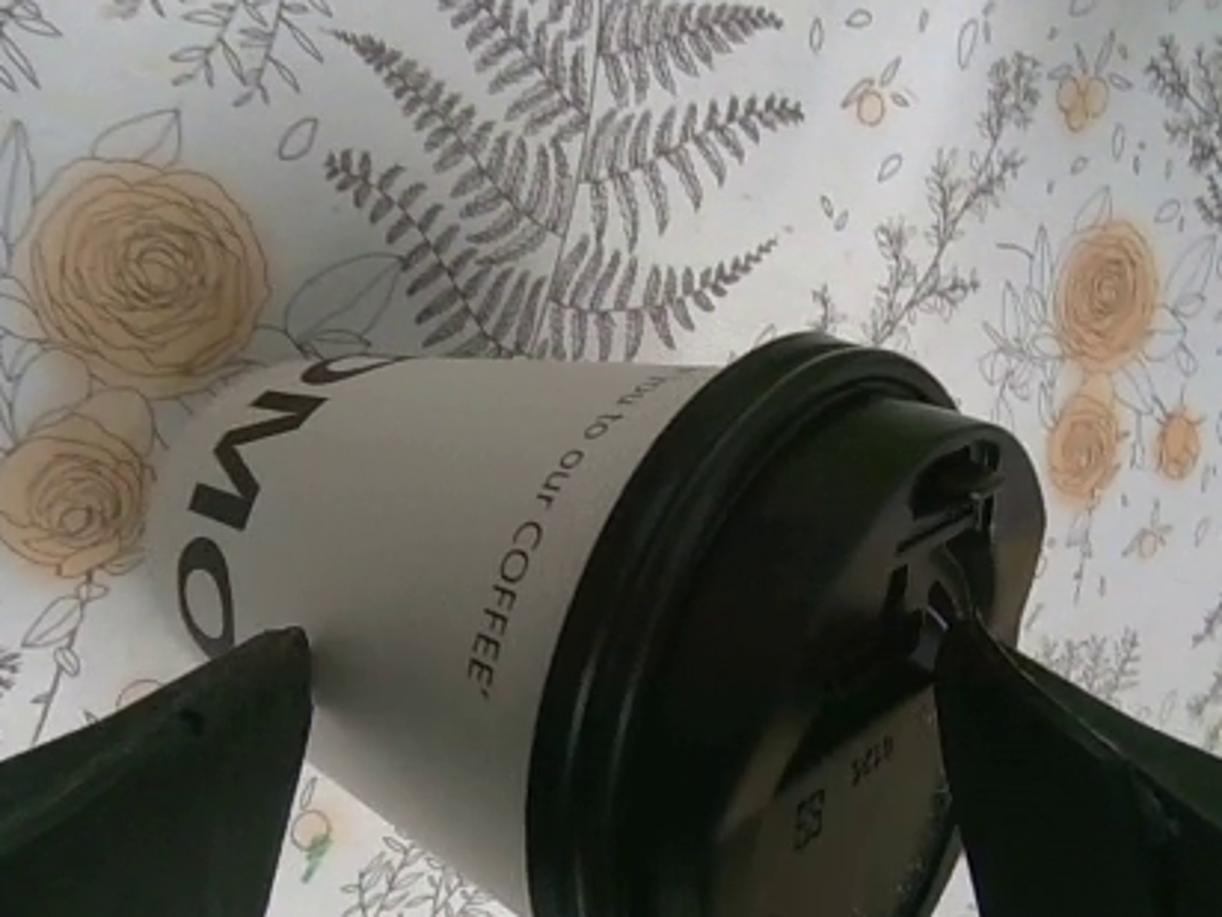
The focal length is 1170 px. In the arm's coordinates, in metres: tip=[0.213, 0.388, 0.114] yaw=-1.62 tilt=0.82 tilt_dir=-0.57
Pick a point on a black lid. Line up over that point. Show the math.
Black lid: pixel (740, 817)
Going straight down, the gripper lands at: (622, 655)
Offset right in the picture ≈ -0.007 m (as if seen from straight overhead; perspective puts the point's pixel right of the landing spot)
Offset up in the picture ≈ -0.005 m
Picture right, in the arm's axes = (cos(yaw), sin(yaw)) = (cos(-1.62), sin(-1.62)) = (-0.049, -0.999)
Picture up, in the arm's axes = (-sin(yaw), cos(yaw)) = (0.999, -0.049)
Move = offset right * picture right + offset up * picture up = -0.007 * (-0.049, -0.999) + (-0.005) * (0.999, -0.049) = (-0.005, 0.007) m
Target = tip + move = (0.213, 0.388) + (-0.005, 0.007) = (0.208, 0.395) m
Distance to move = sqrt((-0.005)^2 + 0.007^2) = 0.009 m
Already lined up (within 0.02 m)? 0.009 < 0.02, so yes
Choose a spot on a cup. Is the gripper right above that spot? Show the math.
Cup: pixel (621, 609)
Going straight down, the gripper lands at: (622, 655)
Offset right in the picture ≈ -0.013 m
Offset up in the picture ≈ 0.014 m
Picture right, in the arm's axes = (cos(yaw), sin(yaw)) = (cos(-1.62), sin(-1.62)) = (-0.049, -0.999)
Picture up, in the arm's axes = (-sin(yaw), cos(yaw)) = (0.999, -0.049)
Move = offset right * picture right + offset up * picture up = -0.013 * (-0.049, -0.999) + 0.014 * (0.999, -0.049) = (0.015, 0.012) m
Target = tip + move = (0.213, 0.388) + (0.015, 0.012) = (0.228, 0.400) m
Distance to move = sqrt(0.015^2 + 0.012^2) = 0.019 m
Lined up (within 0.02 m)? 0.019 < 0.02, so yes
